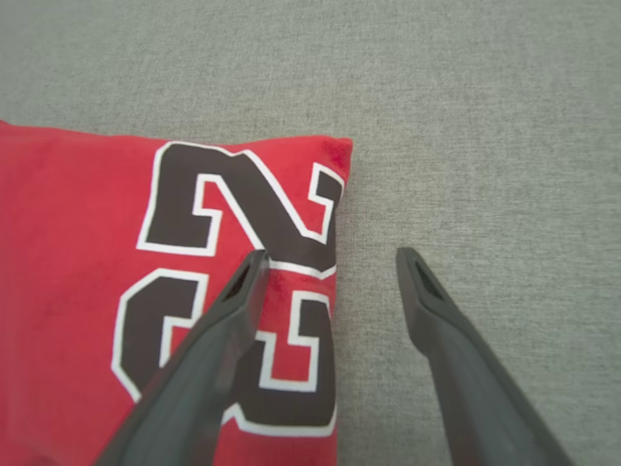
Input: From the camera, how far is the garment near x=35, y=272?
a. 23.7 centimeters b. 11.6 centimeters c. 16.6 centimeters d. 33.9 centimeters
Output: b
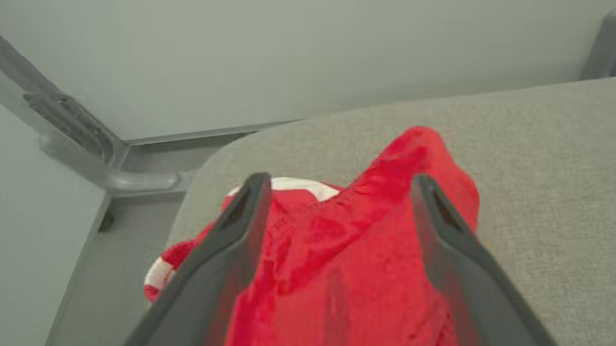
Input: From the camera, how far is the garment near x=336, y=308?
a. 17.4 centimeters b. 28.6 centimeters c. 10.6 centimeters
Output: a
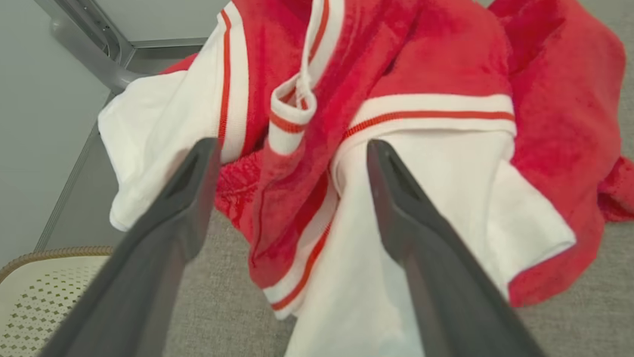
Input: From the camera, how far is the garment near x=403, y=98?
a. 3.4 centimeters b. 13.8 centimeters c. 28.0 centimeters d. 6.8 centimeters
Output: b
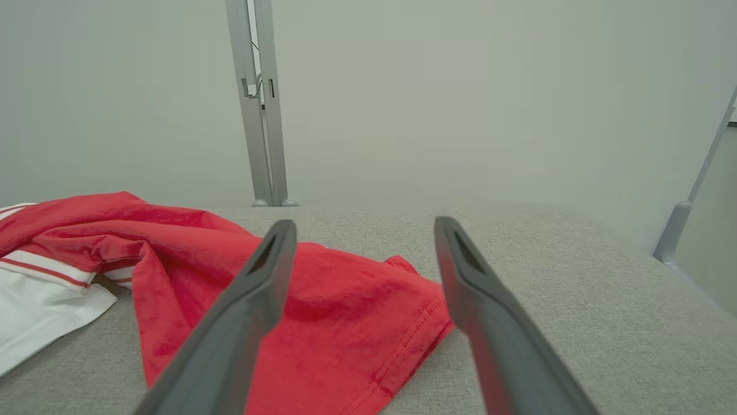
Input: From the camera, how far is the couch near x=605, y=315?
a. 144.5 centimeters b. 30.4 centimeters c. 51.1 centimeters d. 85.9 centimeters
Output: b
